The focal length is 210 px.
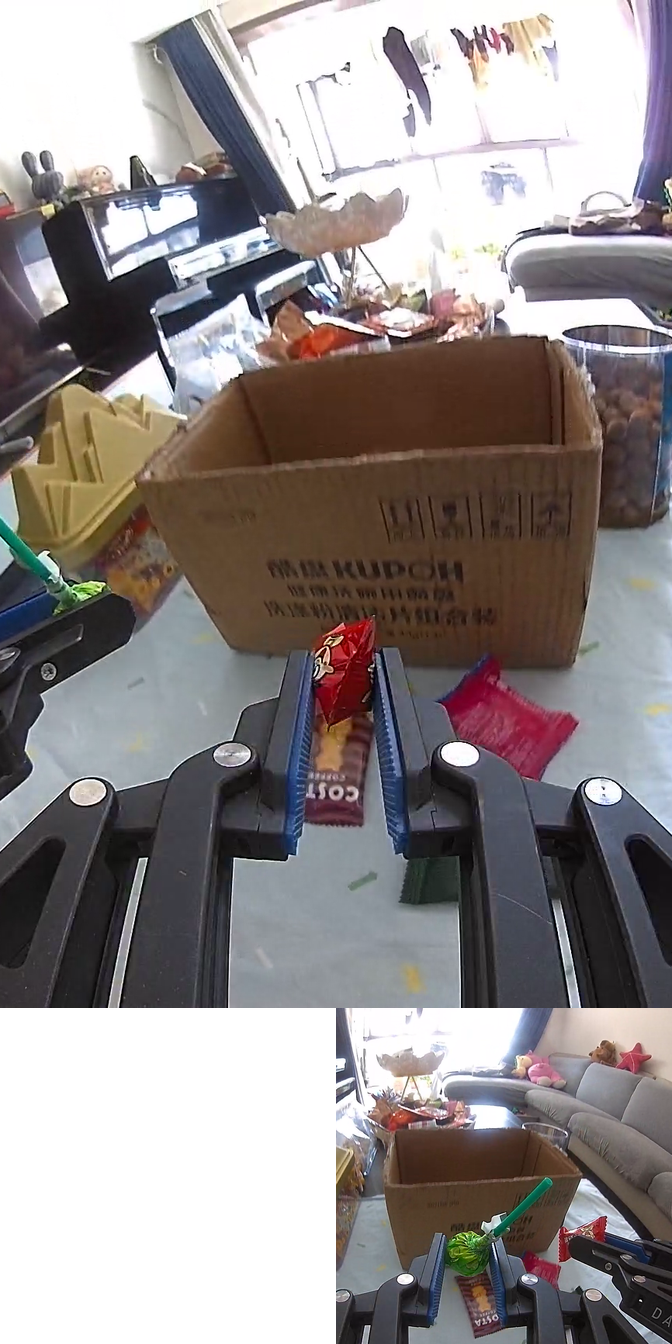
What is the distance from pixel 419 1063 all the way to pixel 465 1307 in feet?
1.722

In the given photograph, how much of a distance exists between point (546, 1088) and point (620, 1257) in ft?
7.324

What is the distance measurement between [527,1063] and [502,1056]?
1.194 feet

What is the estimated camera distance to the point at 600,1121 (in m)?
1.154

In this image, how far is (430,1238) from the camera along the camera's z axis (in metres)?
0.231

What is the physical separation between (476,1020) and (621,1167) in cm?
342.6

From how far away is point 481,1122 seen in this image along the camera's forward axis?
835mm

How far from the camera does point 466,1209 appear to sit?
222 mm

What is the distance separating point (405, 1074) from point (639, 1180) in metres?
1.001

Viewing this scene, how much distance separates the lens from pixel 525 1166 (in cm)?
39.7

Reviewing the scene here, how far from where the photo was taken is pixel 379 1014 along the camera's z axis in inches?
101.84

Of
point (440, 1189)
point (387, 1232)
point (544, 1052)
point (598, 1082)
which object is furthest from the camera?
point (544, 1052)

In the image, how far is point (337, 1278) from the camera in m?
0.208

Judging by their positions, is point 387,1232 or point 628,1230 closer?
point 387,1232

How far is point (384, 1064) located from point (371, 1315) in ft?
1.863

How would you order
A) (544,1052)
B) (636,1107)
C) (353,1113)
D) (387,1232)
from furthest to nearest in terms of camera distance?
(544,1052) > (636,1107) > (353,1113) > (387,1232)

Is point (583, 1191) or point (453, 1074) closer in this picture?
point (583, 1191)

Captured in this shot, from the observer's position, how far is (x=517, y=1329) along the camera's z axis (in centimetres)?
21.7

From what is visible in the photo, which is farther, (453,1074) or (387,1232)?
(453,1074)

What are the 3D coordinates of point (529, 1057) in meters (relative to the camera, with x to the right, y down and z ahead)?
(0.373, -1.490, 2.403)

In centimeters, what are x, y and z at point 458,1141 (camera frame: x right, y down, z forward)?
(-7.1, -5.5, 33.1)

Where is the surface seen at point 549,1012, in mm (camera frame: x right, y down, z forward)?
(735, -2218, 2265)

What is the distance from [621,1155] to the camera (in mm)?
951
